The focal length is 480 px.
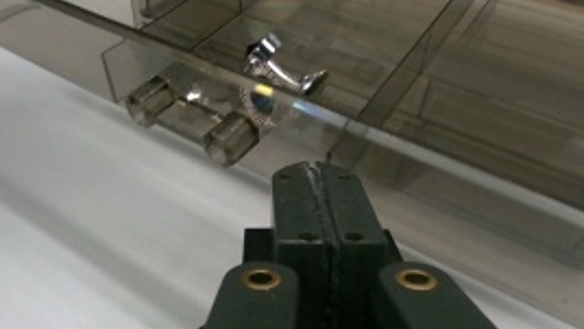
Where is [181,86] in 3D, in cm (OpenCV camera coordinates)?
(-2.8, -2.0, 12.1)

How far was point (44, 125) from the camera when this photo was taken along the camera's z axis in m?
0.232

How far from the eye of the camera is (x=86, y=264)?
174 millimetres

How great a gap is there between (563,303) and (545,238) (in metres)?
0.016

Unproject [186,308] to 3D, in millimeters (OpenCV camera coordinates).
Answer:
(-37, 51, 164)

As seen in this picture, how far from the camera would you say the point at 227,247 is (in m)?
0.185

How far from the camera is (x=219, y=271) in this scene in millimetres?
176

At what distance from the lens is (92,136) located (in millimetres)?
228

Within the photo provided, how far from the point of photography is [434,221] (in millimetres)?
92

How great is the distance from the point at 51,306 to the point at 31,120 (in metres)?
0.113

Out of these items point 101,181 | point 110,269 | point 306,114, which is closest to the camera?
point 306,114

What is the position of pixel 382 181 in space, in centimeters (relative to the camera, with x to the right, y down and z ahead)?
(1.7, 0.3, 9.2)

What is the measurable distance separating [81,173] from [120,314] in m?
0.077

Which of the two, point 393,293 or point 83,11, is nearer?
point 393,293

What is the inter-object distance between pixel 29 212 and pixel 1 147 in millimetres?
49

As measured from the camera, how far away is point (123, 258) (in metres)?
0.178

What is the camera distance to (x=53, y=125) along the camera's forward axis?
0.764 feet

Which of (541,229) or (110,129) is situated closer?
(541,229)

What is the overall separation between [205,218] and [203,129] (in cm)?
8.6

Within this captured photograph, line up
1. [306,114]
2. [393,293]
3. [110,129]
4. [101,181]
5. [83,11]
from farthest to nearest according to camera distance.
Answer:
[110,129], [101,181], [83,11], [306,114], [393,293]

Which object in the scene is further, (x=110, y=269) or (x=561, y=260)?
(x=110, y=269)

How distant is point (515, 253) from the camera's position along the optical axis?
86 mm
